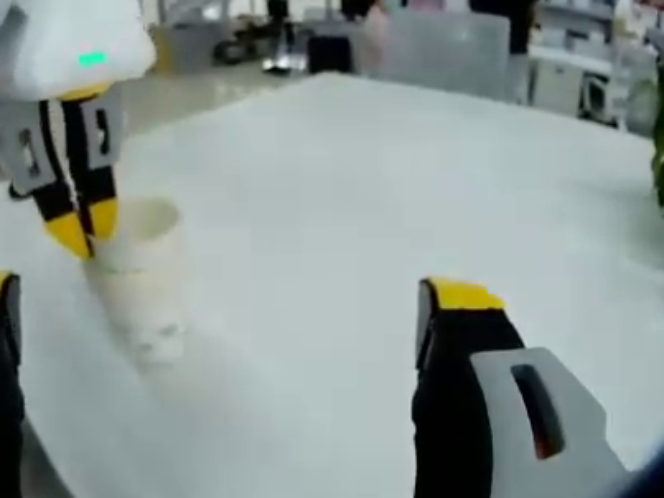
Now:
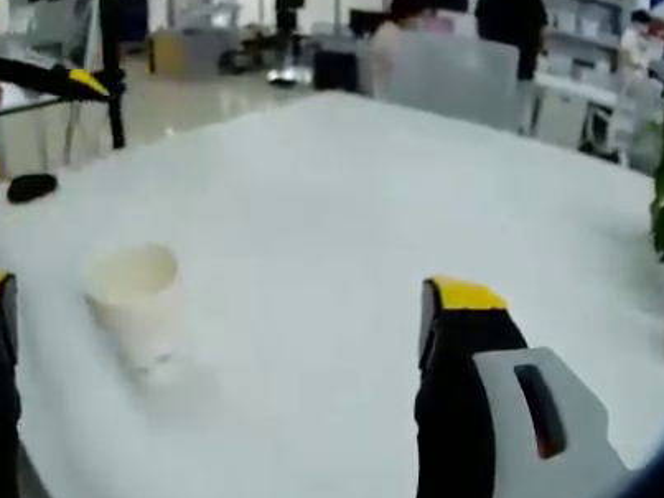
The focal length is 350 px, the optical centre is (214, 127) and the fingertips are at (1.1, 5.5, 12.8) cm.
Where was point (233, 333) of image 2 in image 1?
[237, 316]
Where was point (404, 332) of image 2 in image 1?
[405, 316]
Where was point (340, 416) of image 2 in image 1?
[346, 398]
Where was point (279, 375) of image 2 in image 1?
[284, 357]
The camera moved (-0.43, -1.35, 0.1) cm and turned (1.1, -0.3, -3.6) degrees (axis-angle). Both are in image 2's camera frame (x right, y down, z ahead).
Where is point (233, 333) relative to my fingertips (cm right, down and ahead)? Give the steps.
Same point in image 1: (237, 316)
Lens distortion: too large to triangulate
Depth ~ 28.7 cm
Right of the camera ~ 1.7 cm
Down from the camera ~ 19.4 cm
Offset = (right, down, depth) - fingertips = (1.7, 19.4, 28.7) - (1.1, 5.5, 12.8) = (0.6, 13.9, 15.9) cm
Between the fingers? no
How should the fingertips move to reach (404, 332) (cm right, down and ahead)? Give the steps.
Same point in image 1: (405, 316)
Lens distortion: too large to triangulate
Depth ~ 26.0 cm
Right of the camera ~ 18.5 cm
Down from the camera ~ 19.9 cm
Offset = (right, down, depth) - fingertips = (18.5, 19.9, 26.0) - (1.1, 5.5, 12.8) = (17.4, 14.4, 13.2) cm
Between the fingers? no
